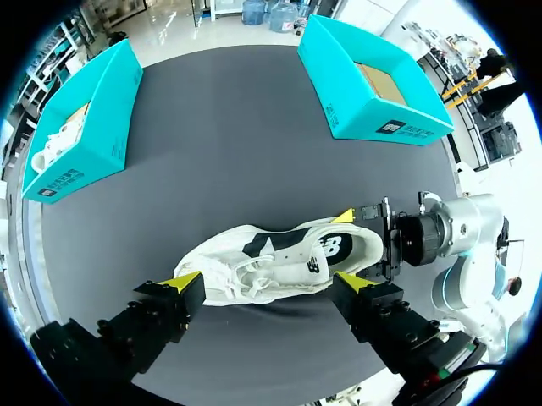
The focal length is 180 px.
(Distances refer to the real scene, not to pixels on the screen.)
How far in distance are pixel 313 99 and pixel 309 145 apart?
12.2cm

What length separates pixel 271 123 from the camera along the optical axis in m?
0.308

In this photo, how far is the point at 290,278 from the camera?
188mm

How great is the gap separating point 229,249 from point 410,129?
42.9cm

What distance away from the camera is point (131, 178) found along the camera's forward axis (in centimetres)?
26.1

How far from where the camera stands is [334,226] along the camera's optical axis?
0.715 ft

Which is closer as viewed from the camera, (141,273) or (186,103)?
(141,273)

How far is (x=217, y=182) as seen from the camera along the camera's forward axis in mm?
283

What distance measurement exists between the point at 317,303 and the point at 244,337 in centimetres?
14.6

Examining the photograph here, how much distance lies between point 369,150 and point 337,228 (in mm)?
231

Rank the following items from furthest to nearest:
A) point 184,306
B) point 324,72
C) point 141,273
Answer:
1. point 324,72
2. point 141,273
3. point 184,306

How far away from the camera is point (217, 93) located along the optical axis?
0.990 feet

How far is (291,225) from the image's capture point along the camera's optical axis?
292 millimetres

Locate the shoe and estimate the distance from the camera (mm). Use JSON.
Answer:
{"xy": [279, 258], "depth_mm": 192}

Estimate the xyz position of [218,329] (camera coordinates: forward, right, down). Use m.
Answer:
(0.254, -0.090, 0.216)

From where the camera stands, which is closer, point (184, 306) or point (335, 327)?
point (184, 306)

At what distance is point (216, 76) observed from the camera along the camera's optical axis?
1.005ft

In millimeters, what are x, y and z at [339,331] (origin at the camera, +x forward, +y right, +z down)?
(281, 142, 253)
